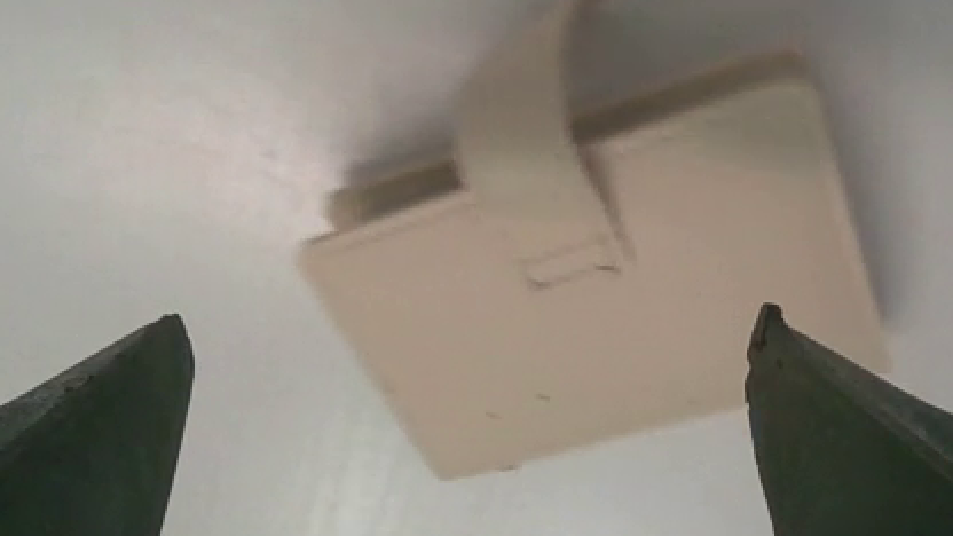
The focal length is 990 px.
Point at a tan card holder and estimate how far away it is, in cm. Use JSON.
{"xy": [544, 273], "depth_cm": 19.8}
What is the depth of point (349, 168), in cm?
22.3
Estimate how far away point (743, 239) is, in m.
0.192
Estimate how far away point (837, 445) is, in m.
0.112
